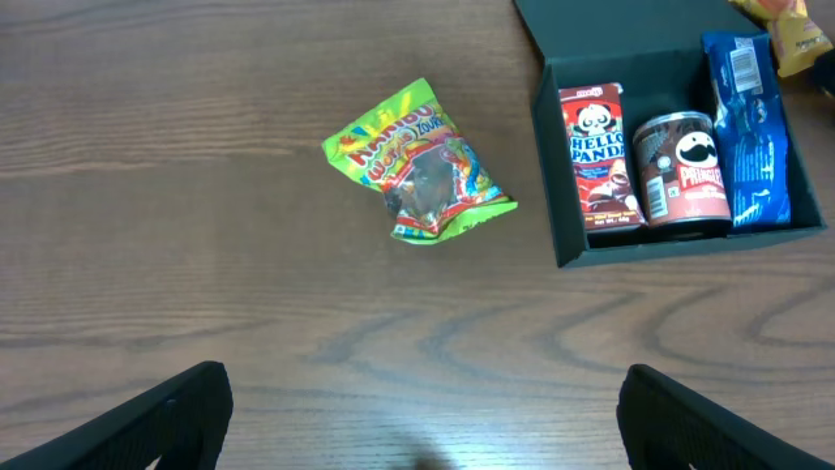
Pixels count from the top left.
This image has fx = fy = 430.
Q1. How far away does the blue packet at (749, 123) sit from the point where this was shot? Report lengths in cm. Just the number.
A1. 36.3

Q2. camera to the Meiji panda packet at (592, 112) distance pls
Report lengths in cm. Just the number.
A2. 39.9

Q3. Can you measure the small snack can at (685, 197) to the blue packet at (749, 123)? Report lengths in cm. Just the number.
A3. 8.6

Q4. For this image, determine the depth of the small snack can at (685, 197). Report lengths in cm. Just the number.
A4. 36.3

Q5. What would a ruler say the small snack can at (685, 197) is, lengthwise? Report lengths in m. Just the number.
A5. 0.106

